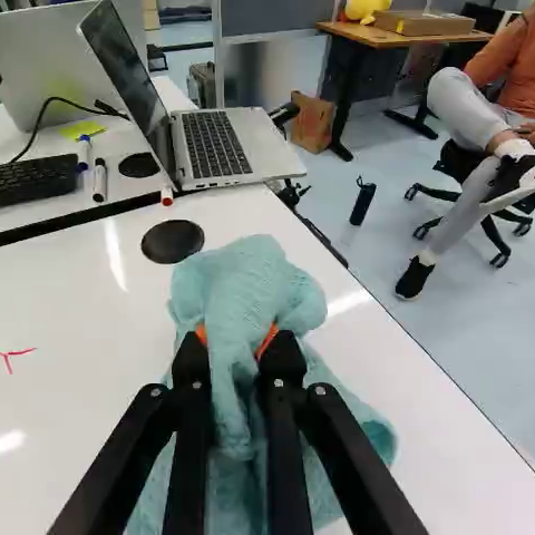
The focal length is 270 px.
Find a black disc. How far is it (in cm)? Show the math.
Position in the image: (172, 240)
Edge pixels: (142, 241), (203, 241)
Span in pixels = 203 - 142 = 61 px
Actual span ~ 8.8 cm
Distance from the camera = focal length * actual span / span in pixels = 270 * 8.8 / 61 = 39.0 cm
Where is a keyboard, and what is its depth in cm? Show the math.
Position in the image: (216, 153)
Edge pixels: (187, 148), (238, 139)
Span in pixels = sqrt((238 - 187)**2 + (148 - 139)**2) = 52 px
Actual span ~ 10.3 cm
Distance from the camera = focal length * actual span / span in pixels = 270 * 10.3 / 52 = 53.5 cm
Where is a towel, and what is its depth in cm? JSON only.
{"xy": [236, 289], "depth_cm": 13.2}
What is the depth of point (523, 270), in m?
1.352
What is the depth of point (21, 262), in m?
0.360
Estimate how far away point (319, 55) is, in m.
1.961
